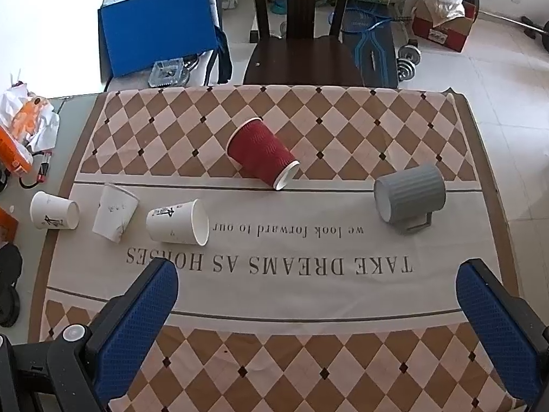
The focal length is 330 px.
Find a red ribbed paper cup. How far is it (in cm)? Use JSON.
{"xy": [254, 145], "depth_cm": 55.3}
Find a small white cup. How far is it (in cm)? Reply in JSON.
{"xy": [49, 211], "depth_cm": 46.7}
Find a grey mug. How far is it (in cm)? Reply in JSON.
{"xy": [411, 194], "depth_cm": 51.4}
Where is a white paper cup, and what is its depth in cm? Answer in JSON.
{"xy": [182, 223], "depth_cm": 47.6}
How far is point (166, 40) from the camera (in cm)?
113.0
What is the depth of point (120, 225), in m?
0.491
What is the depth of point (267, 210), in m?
0.568
